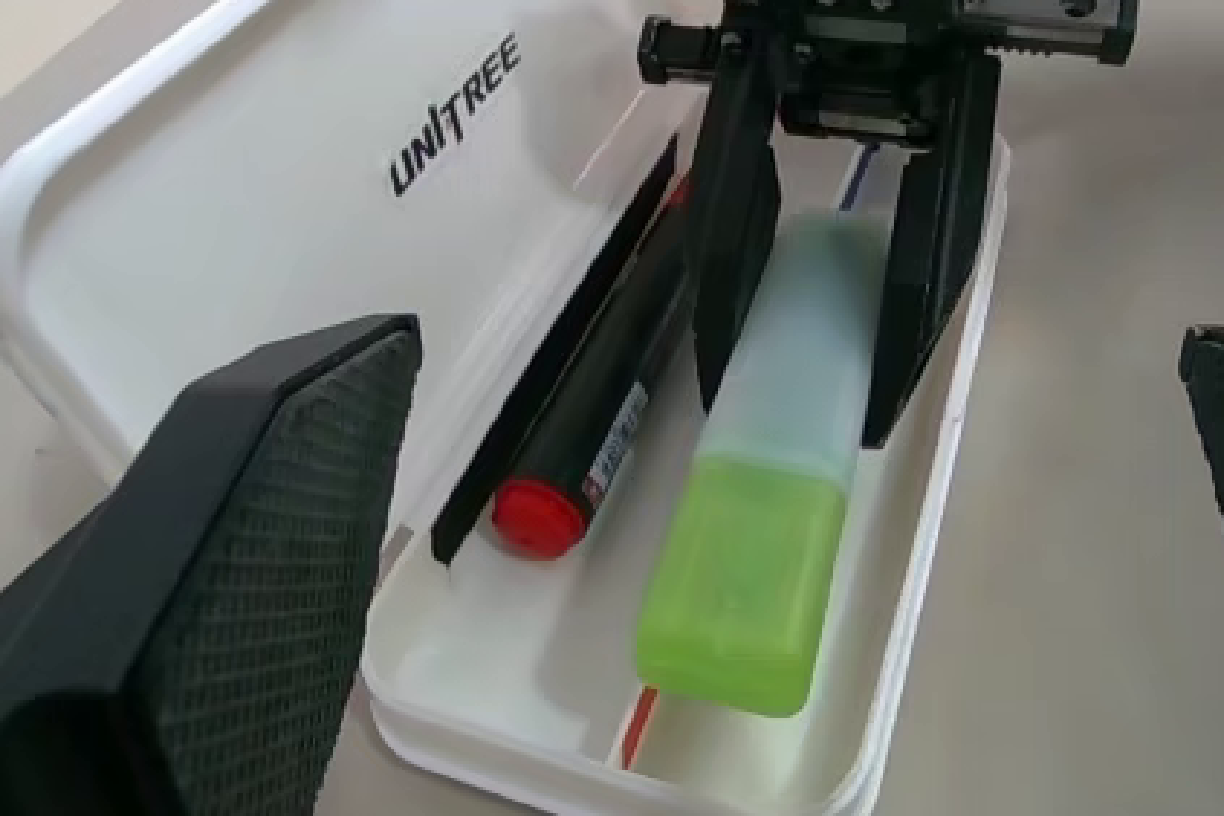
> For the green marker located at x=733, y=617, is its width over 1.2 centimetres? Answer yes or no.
yes
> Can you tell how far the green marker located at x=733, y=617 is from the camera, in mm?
165 millimetres
